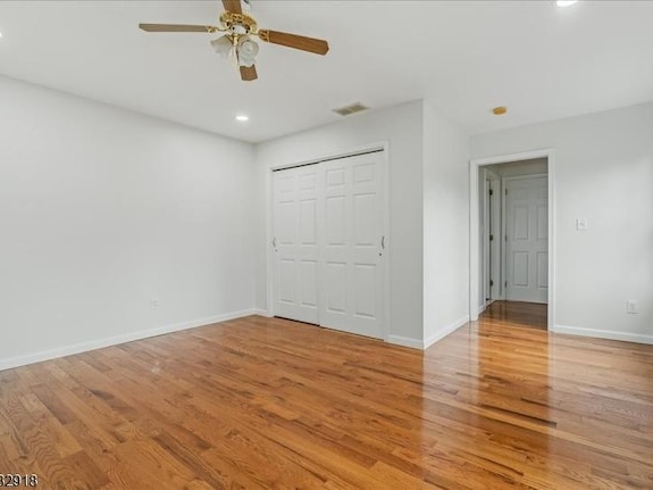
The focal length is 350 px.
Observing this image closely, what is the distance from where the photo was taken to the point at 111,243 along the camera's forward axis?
3846mm

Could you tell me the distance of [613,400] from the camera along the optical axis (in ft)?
7.64

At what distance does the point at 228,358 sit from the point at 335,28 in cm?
291

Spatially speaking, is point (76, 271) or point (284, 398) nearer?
point (284, 398)

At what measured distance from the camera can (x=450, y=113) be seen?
3.89 meters

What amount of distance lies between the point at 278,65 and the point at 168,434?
9.06 feet

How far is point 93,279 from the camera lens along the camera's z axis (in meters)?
3.71

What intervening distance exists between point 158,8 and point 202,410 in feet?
8.52

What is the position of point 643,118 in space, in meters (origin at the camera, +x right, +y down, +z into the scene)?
(3.32, -1.32, 3.53)

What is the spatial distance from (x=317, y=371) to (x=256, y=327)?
5.65ft

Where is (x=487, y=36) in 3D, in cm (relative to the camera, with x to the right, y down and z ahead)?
(114, -146, 242)

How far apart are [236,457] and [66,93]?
3728mm

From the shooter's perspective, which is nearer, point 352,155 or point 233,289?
point 352,155

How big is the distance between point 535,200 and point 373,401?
207 inches

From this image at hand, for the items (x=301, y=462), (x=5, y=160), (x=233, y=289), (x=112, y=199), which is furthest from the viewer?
(x=233, y=289)

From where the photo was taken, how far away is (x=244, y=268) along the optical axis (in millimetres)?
5203

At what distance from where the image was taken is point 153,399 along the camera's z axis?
253 cm

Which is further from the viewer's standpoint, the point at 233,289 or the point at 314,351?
the point at 233,289

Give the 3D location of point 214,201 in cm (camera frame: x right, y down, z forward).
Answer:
(-152, -59, 481)

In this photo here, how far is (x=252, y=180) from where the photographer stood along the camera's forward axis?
5297mm

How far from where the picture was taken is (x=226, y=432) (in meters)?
2.08

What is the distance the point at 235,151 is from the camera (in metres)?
5.07

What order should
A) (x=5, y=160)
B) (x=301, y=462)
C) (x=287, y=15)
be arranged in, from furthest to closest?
(x=5, y=160), (x=287, y=15), (x=301, y=462)
